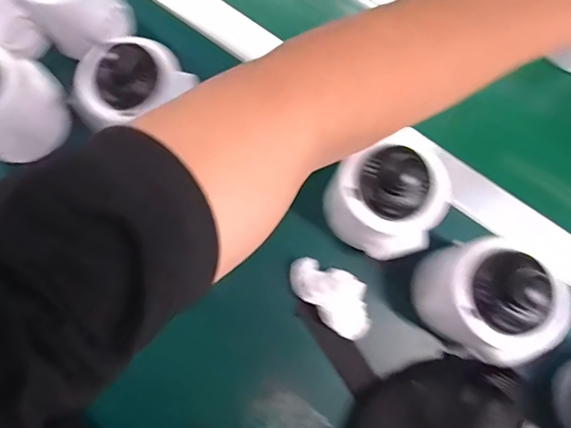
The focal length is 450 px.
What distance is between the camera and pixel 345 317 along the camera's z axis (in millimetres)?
375

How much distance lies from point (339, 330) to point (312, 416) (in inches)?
3.12

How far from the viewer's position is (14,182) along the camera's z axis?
0.15 m

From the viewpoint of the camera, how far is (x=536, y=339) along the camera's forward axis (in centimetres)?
32.0

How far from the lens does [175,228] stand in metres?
0.14

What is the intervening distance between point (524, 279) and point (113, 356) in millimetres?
252

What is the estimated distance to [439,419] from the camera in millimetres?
353

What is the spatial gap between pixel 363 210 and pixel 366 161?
0.04m

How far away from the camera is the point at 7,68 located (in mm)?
345

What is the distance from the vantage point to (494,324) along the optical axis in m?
0.31

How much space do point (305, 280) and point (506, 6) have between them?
0.26 metres

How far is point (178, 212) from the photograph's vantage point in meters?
0.14

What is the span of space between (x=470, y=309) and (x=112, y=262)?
256mm

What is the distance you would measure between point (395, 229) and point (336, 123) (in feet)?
0.55

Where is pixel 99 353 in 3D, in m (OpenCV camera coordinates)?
(-0.058, 0.042, 0.144)

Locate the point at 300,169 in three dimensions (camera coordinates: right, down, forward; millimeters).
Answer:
(6, -19, 186)

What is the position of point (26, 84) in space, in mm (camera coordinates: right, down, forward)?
(-214, -108, 354)

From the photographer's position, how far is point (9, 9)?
0.38 metres
